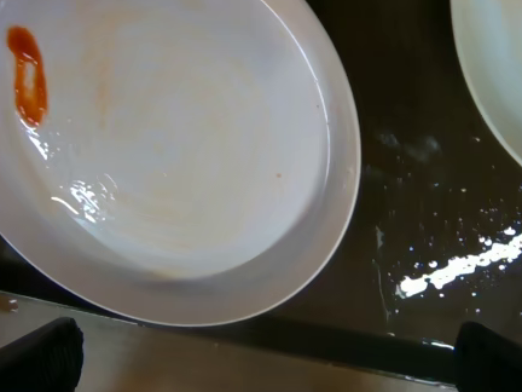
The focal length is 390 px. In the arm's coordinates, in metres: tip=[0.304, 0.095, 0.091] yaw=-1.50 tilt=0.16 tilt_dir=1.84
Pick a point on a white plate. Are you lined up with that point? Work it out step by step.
White plate: pixel (170, 196)
Where the gripper would land: (300, 177)
Offset right in the picture ≈ -0.065 m
Offset up in the picture ≈ -0.015 m
Picture right, in the arm's axes = (cos(yaw), sin(yaw)) = (cos(-1.50), sin(-1.50)) = (0.071, -0.997)
Picture up, in the arm's axes = (-sin(yaw), cos(yaw)) = (0.997, 0.071)
Move = offset right × picture right + offset up × picture up = -0.065 × (0.071, -0.997) + (-0.015) × (0.997, 0.071) = (-0.020, 0.064) m
Target = tip + move = (0.304, 0.095) + (-0.020, 0.064) = (0.284, 0.159) m
Length of the move = √((-0.020)² + 0.064²) = 0.067 m
Lined up (within 0.02 m)? 0.067 ≥ 0.02, so no
